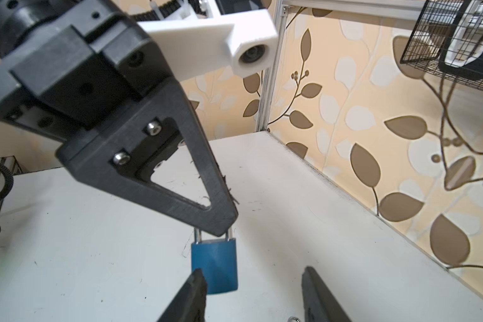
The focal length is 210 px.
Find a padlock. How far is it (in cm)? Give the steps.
Location: (212, 253)
Opposite edges: (191, 262), (236, 259)
Span in pixels = √((236 - 191)² + (262 - 259)²) = 45 px
True span ≈ 2.4 cm
Depth = focal length × true span / span in pixels = 210 × 2.4 / 45 = 11.2 cm
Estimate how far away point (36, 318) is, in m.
0.276
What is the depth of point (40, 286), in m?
0.304
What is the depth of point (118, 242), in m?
0.374
